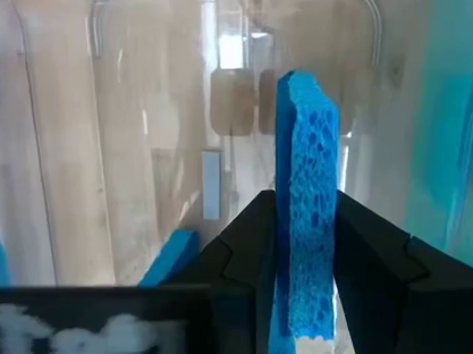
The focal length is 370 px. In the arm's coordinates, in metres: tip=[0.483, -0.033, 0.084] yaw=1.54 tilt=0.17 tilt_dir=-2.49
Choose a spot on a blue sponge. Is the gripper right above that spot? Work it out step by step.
Blue sponge: pixel (303, 173)
Going straight down, the gripper lands at: (309, 210)
Error right in the image ≈ -0.002 m
Error up in the image ≈ 0.018 m
Image right, in the arm's axes = (cos(yaw), sin(yaw)) = (cos(1.54), sin(1.54)) = (0.031, 1.000)
Image up, in the arm's axes = (-sin(yaw), cos(yaw)) = (-1.000, 0.031)
Move = error right × image right + error up × image up = -0.002 × (0.031, 1.000) + 0.018 × (-1.000, 0.031) = (-0.018, -0.001) m
Goal = tip + move = (0.483, -0.033) + (-0.018, -0.001) = (0.465, -0.034) m
Length of the move = √((-0.018)² + (-0.001)²) = 0.018 m
Lined up (within 0.02 m)? 0.018 < 0.02, so yes
